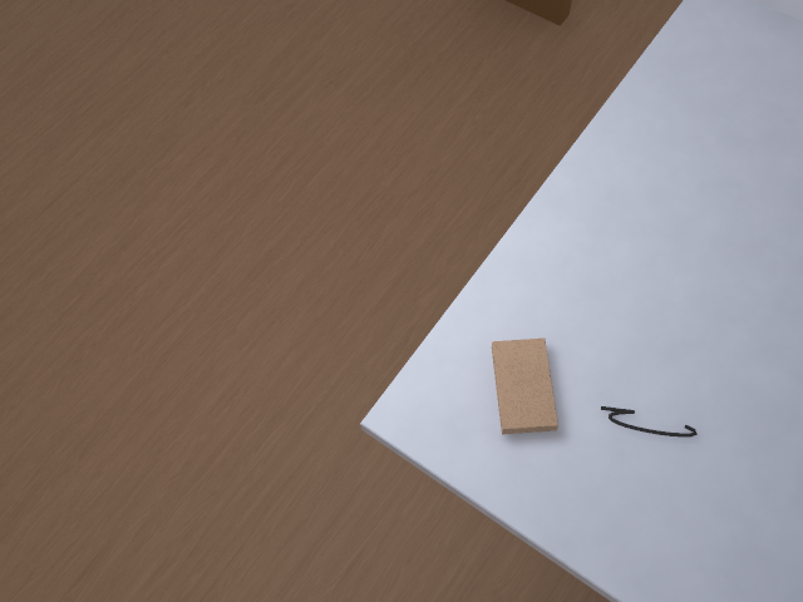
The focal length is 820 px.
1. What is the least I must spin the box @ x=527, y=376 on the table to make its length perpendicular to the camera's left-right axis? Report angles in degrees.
~1 deg
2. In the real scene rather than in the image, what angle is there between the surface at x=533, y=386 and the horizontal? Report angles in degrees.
~0 deg
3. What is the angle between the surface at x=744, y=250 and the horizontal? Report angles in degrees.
~0 deg
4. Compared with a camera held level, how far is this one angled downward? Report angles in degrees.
~63 deg
